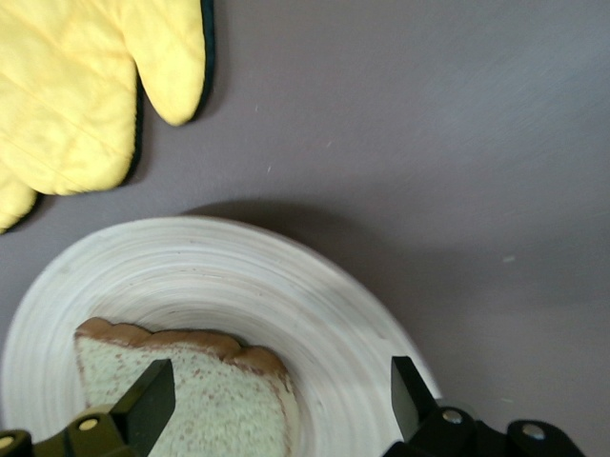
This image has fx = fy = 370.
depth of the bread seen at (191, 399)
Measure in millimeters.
219 mm
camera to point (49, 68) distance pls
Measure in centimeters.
21.7 cm
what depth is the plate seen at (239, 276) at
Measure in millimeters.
203 mm
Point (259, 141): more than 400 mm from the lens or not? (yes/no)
no
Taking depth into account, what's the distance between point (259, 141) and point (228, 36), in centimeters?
6.2 cm
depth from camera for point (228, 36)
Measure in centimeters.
21.2 cm
